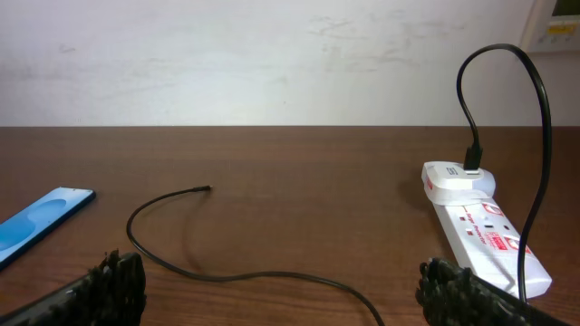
### What horizontal direction, left or right, takes the white adapter at (482, 234) to the phone at (31, 225) in this picture?
Left.

### Hey, if I nudge the gripper 10 inches forward, are the fingertips going to end up short of the white adapter at (482, 234)? True or false?
False.

